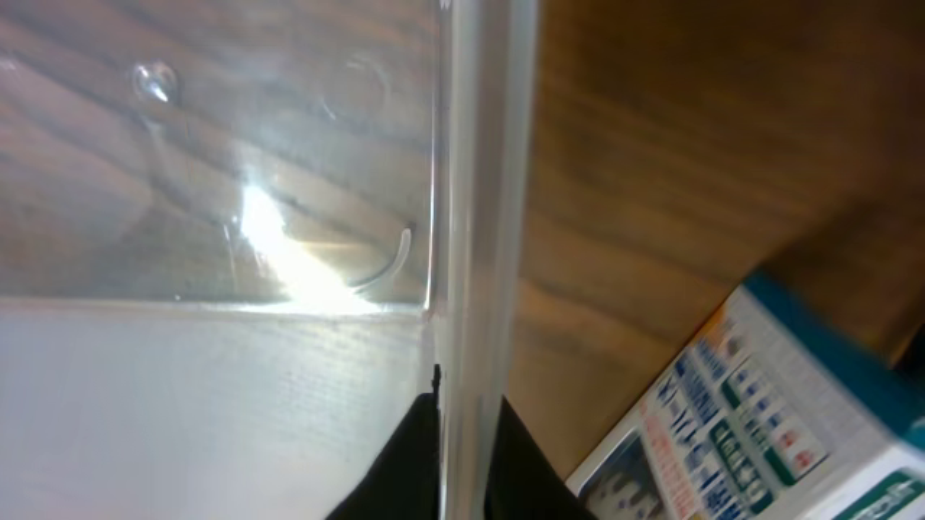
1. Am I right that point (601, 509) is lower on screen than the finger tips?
Yes.
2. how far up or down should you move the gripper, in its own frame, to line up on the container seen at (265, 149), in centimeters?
Up 4.0 cm.
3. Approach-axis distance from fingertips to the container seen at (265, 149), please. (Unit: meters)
About 0.080 m.
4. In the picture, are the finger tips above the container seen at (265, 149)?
No.
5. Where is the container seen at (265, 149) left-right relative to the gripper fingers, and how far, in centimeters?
Left 6.3 cm.
